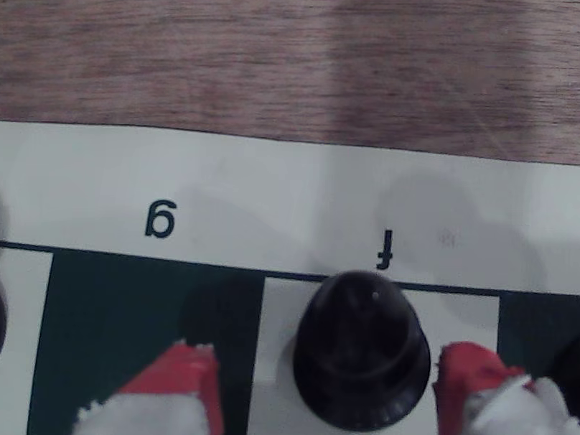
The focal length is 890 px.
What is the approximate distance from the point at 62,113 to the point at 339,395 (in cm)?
7.6

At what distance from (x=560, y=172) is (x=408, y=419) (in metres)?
0.049

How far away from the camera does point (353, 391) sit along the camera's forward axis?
0.115 metres

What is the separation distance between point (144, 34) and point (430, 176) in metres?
0.060

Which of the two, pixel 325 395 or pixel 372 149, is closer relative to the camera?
pixel 325 395

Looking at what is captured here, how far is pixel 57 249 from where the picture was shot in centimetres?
14.9

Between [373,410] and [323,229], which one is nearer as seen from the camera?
[373,410]

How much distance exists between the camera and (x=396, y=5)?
0.520 feet

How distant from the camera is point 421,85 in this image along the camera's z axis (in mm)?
153

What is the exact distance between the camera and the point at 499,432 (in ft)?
0.304

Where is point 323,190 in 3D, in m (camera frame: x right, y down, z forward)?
(0.006, -0.004, 0.147)

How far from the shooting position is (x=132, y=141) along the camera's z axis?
0.153 metres

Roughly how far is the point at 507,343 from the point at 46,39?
0.336 feet

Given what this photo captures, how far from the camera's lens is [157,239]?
14.7 cm

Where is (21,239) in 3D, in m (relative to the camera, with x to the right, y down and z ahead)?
(-0.047, 0.004, 0.150)

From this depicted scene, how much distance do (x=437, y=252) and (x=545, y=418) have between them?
0.052 m

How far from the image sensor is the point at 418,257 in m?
0.142

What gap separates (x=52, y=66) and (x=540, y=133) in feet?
0.297

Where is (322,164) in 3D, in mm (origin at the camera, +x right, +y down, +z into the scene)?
(5, -9, 149)

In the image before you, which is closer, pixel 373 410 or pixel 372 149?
pixel 373 410

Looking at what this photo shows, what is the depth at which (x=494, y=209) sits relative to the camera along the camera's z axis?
14.4 cm
